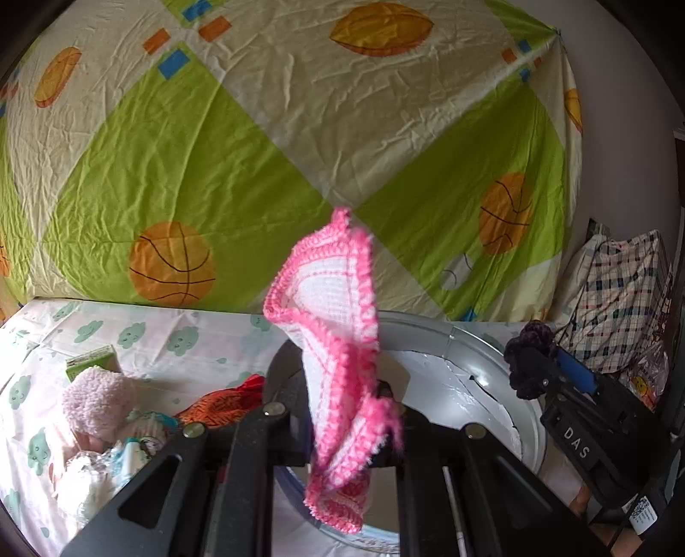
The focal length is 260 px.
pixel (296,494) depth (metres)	0.13
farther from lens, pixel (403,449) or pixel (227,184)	pixel (227,184)
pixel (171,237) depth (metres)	0.30
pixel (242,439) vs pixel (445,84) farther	pixel (445,84)
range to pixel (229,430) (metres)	0.07
